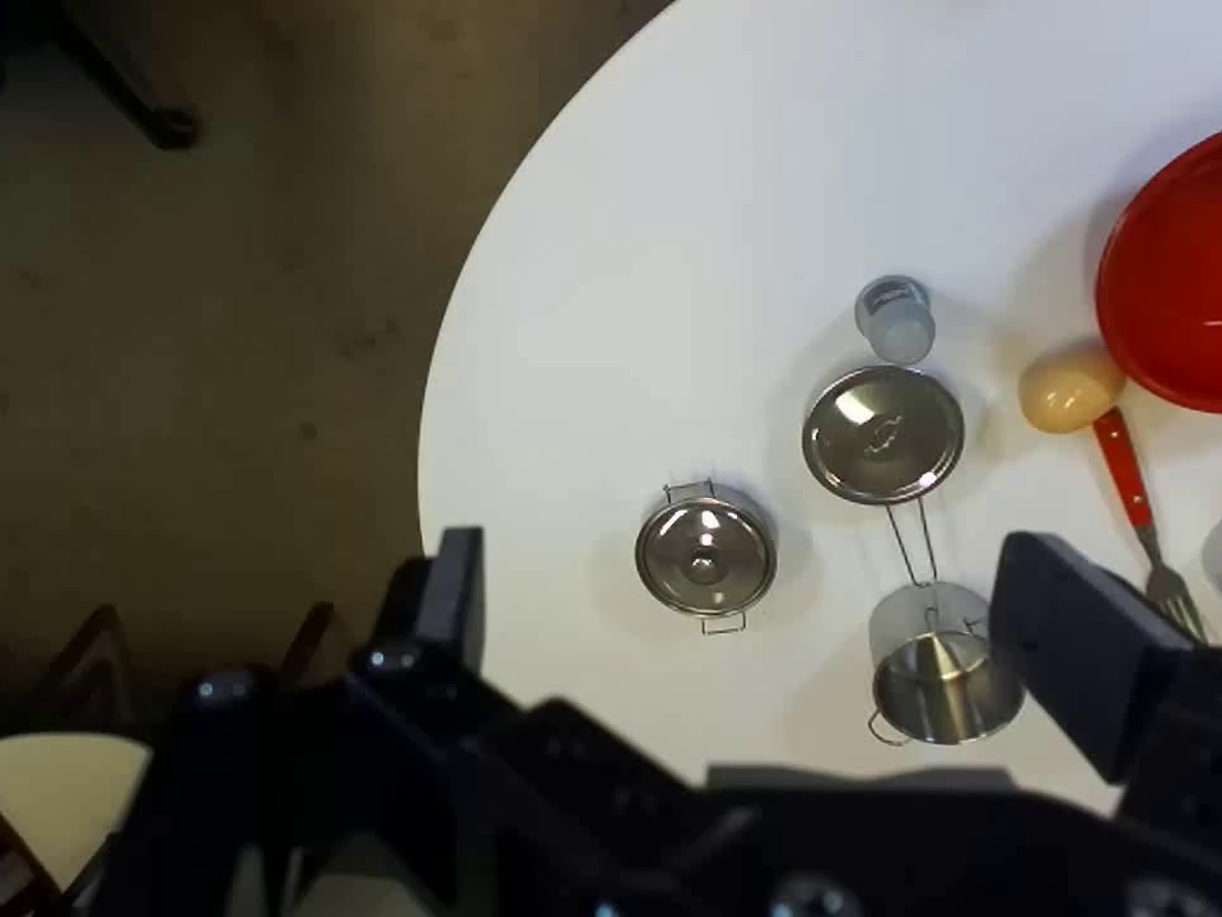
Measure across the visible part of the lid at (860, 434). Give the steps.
Actual size ~ 9.9 cm
Endpoints: (802, 434), (962, 434)
Apparent size = 962 - 802 = 160 px
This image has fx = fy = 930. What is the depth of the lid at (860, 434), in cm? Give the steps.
Depth = focal length * actual size / apparent size = 930 * 9.9 / 160 = 57.5 cm
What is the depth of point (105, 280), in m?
1.71
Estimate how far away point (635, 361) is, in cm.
65.5
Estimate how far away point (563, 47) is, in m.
1.36
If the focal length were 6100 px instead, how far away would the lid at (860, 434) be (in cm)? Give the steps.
Depth = focal length * actual size / apparent size = 6100 * 9.9 / 160 = 377.4 cm
